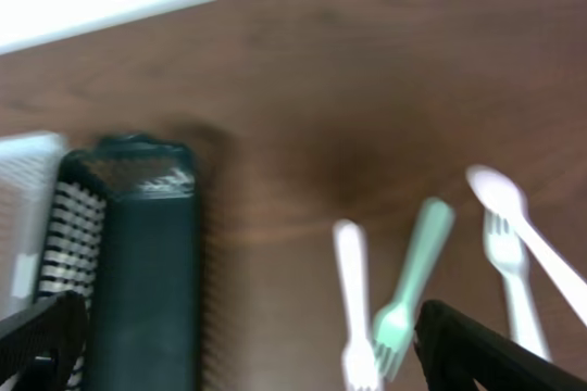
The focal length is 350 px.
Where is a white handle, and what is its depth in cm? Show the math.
Position in the image: (526, 331)
Edges: (510, 323), (535, 316)
Span in pixels = √((535 − 510)² + (323 − 316)²) = 26 px
Actual span ≈ 2.1 cm
Depth = focal length × actual span / span in pixels = 350 × 2.1 / 26 = 28.3 cm
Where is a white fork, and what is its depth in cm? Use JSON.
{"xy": [352, 234], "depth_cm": 32.8}
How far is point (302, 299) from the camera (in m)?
0.318
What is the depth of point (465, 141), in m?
0.337
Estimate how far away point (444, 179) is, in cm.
32.9
